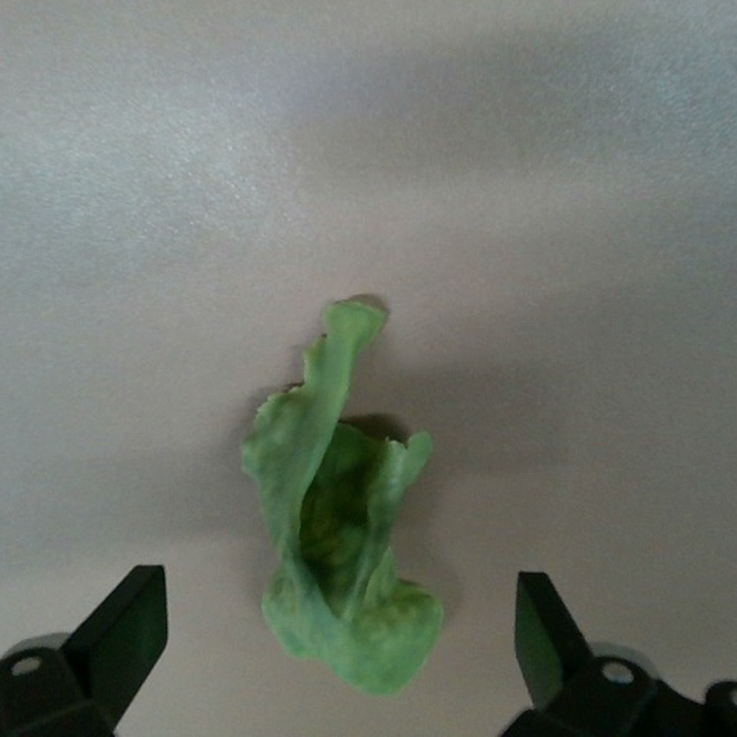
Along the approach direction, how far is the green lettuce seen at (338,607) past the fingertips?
10 mm

